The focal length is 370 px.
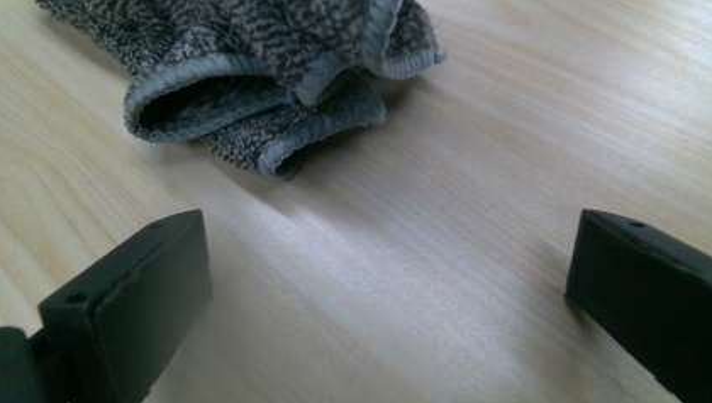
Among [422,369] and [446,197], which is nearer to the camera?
[422,369]

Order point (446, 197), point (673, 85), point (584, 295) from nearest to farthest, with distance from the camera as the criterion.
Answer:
point (584, 295), point (446, 197), point (673, 85)

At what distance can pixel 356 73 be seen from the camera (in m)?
0.104

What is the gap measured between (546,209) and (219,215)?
96 millimetres

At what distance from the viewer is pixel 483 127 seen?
12.1 cm

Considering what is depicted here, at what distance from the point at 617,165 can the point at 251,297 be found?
117mm

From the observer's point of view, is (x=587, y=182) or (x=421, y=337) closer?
(x=421, y=337)

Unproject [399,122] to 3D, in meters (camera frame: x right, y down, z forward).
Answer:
(0.014, -0.026, 0.122)

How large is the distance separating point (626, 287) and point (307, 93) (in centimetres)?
7.8

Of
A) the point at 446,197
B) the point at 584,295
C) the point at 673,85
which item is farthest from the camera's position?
the point at 673,85

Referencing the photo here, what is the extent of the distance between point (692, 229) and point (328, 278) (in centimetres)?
10.5

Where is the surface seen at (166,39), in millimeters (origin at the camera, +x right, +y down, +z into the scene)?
(-60, -52, 117)

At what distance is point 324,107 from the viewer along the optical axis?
99 millimetres

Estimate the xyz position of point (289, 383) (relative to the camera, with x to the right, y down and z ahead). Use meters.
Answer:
(-0.016, 0.043, 0.087)

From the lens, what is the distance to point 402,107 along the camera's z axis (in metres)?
0.125

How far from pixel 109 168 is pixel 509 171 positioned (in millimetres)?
124

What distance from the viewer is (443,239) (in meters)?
0.103

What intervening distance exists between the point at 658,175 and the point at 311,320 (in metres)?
0.114

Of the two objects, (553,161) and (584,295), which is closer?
(584,295)

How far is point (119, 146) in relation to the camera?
117 mm

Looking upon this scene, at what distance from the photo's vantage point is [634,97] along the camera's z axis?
12.7 cm

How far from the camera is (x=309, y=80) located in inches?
3.25

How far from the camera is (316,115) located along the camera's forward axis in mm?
98
